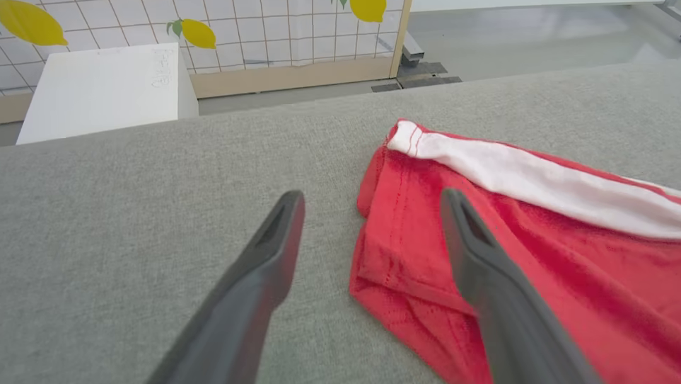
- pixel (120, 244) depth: 17.9 centimetres.
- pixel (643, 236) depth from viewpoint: 17.5 centimetres.
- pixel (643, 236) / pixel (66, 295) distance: 29.1 centimetres.
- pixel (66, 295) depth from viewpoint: 16.2 centimetres.
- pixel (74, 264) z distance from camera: 17.1 centimetres.
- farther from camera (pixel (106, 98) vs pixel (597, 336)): Pixel (106, 98).
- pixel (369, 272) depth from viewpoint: 16.0 centimetres.
